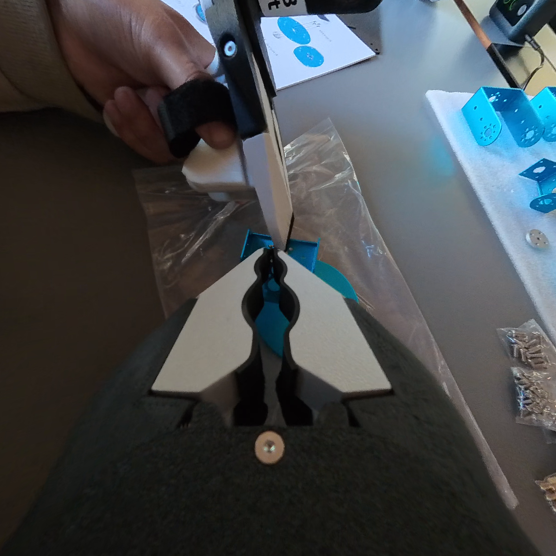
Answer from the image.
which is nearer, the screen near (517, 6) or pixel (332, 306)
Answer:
pixel (332, 306)
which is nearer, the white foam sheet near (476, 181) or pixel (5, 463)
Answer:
pixel (5, 463)
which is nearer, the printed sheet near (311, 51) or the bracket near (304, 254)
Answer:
the bracket
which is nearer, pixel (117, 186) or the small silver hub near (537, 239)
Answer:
pixel (117, 186)
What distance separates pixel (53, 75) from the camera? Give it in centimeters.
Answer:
15.6 cm
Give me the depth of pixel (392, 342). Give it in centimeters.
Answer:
7.8 cm
